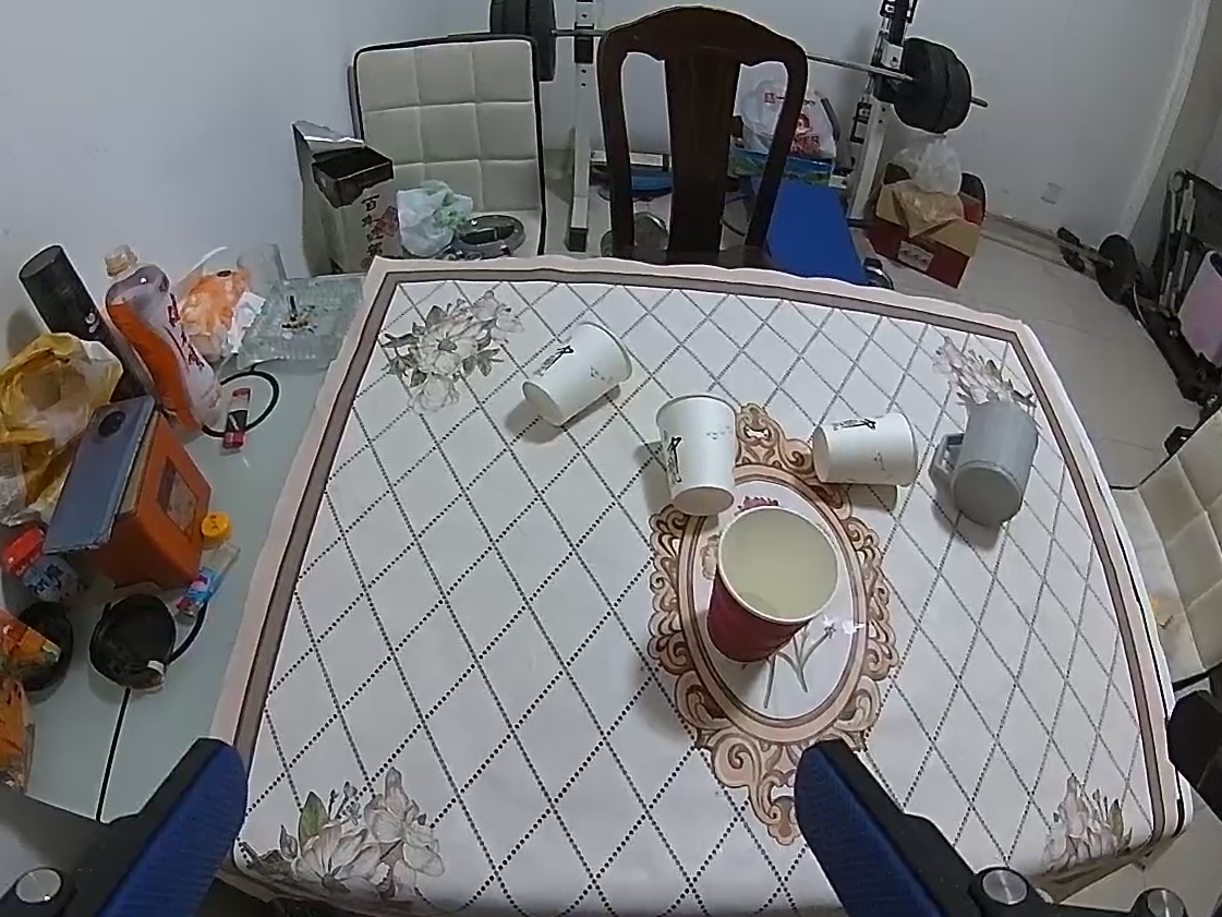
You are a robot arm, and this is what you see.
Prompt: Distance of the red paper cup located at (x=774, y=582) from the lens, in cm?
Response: Approximately 41.8 cm.

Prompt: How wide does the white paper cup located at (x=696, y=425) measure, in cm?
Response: The white paper cup located at (x=696, y=425): about 6.5 cm.

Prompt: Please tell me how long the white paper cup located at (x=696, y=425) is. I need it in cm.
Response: Around 10.3 cm long.

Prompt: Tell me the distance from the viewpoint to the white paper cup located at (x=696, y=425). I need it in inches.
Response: The depth is 21.5 in.

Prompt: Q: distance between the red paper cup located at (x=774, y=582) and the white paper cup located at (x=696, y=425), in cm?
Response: Looks like 18.1 cm.

